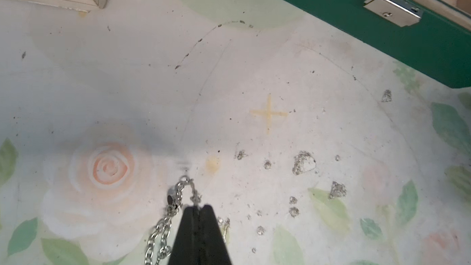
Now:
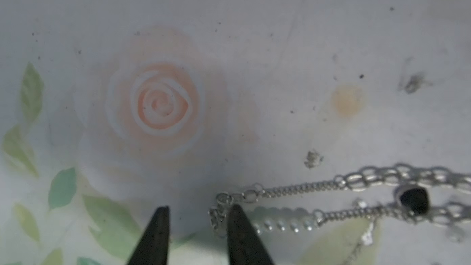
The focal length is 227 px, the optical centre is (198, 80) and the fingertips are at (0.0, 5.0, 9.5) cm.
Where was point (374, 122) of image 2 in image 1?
[225, 174]
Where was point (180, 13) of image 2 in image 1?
[125, 112]
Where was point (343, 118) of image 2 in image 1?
[211, 173]
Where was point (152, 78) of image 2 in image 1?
[104, 151]
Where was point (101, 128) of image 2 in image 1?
[63, 186]
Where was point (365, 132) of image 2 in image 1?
[220, 180]
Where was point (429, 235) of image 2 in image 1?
[250, 232]
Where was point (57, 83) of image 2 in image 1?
[30, 154]
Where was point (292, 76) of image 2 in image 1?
[186, 151]
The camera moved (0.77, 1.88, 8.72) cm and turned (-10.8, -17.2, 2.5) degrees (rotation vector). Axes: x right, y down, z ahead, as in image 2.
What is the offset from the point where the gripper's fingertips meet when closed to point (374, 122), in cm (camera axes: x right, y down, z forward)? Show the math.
Same point in image 1: (225, 174)
Lens distortion: small
Corrected for the turn = (225, 174) rotated by (10.8, 17.2, -2.5) degrees = (299, 130)
Disparity in x = 299 − 374 = -75 px
Pixels from centre = 299 − 198 = 101 px
Depth = (focal length × move right − pixels from centre × move ahead) / disparity = (227 × 0.77 − 101 × 8.72) / (-75) = (174.79 − 880.72) / (-75) = -705.93 / (-75) = 9.4 cm
Right of the camera = (x − centre x) × depth / focal length = (374 − 198) × 9.4 / 227 = 7.3 cm
Down from the camera = (y − centre y) × depth / focal length = (122 − 80) × 9.4 / 227 = 1.7 cm
Offset = (right, down, depth) − fingertips = (7.3, 1.7, 9.4) − (0.0, 5.0, 9.5) = (7.3, -3.3, -0.1) cm
If I closed now, would that point be between the fingertips? no
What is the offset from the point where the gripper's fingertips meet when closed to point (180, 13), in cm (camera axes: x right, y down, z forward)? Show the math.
Same point in image 1: (125, 112)
Lens distortion: small, but non-square pixels can throw off triangulation
Estimated depth ≈ 10.7 cm
Right of the camera ≈ -0.9 cm
Down from the camera ≈ -3.0 cm
Offset = (right, down, depth) − fingertips = (-0.9, -3.0, 10.7) − (0.0, 5.0, 9.5) = (-0.9, -8.0, 1.2) cm
If I closed now, would that point be between the fingertips? no
